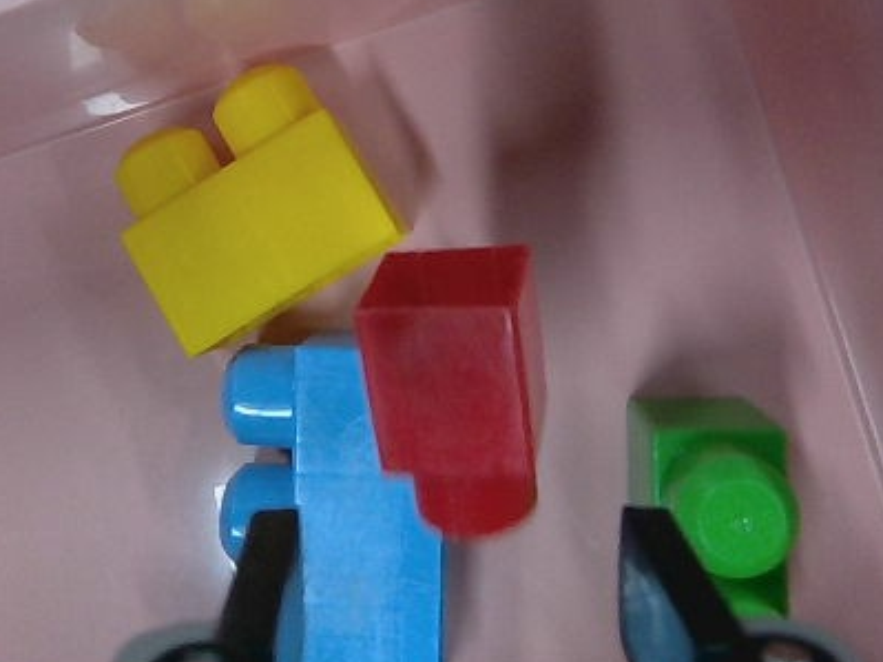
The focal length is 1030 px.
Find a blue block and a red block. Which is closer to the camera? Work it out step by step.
Blue block: at (368, 552), depth: about 25.8 cm
Red block: at (445, 381), depth: about 18.5 cm
Depths: 18.5 < 25.8
Closer to the camera: red block
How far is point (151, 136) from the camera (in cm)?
28.4
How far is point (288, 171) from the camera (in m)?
0.266
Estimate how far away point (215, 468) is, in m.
0.299
